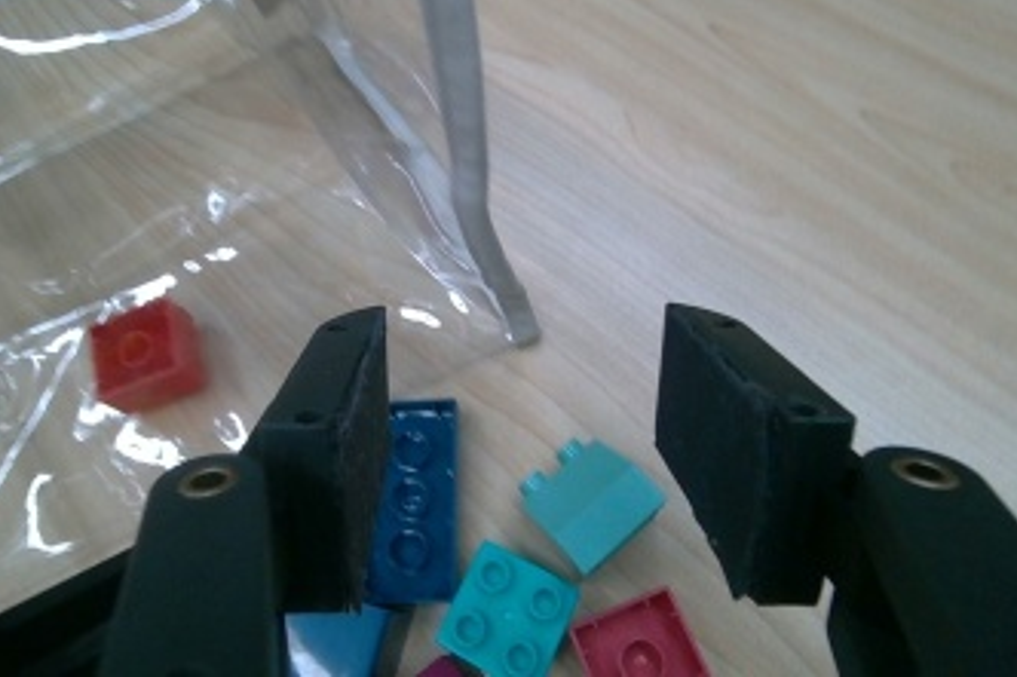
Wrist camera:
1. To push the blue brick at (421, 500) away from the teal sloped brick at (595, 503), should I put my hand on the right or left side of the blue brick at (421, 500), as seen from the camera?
right
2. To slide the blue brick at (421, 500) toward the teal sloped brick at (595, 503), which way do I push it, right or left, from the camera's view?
right
